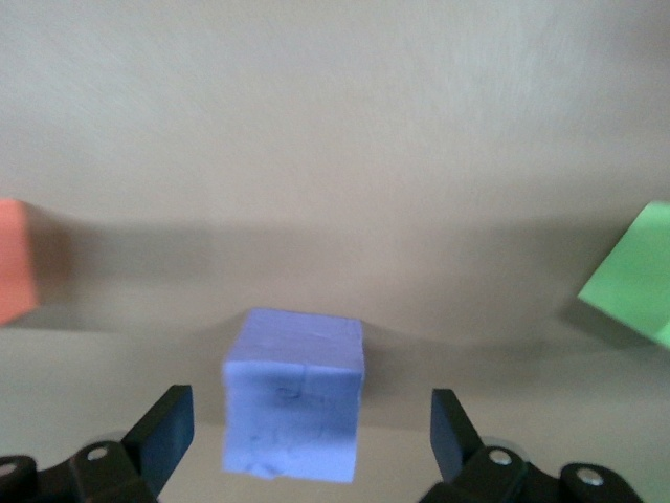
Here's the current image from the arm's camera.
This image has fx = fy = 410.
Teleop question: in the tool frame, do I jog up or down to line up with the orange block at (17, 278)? Up.
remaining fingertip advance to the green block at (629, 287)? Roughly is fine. 37 mm.
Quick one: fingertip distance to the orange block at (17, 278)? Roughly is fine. 177 mm.
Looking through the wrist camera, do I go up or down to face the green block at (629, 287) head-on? Up.
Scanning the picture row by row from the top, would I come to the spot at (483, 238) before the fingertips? Yes.
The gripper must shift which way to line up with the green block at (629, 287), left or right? Right.
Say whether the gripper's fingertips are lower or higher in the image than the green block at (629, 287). Lower.
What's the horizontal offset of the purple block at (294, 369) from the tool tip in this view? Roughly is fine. Left 8 mm.
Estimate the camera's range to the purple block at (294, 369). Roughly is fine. 168 mm.
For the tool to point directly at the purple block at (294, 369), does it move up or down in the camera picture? Up.
